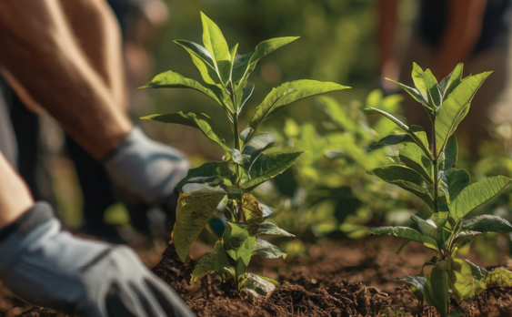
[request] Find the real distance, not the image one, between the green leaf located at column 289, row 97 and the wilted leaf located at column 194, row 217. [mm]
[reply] Around 219 mm
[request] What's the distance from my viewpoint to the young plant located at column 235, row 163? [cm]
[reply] Around 83.2 cm
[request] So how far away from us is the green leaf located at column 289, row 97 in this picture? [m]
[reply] Around 0.823 m
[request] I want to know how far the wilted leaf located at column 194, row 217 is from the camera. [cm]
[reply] Around 80.5 cm
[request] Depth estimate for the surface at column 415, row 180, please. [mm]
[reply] Around 837 mm
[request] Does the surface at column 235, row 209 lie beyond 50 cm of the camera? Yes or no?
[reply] Yes
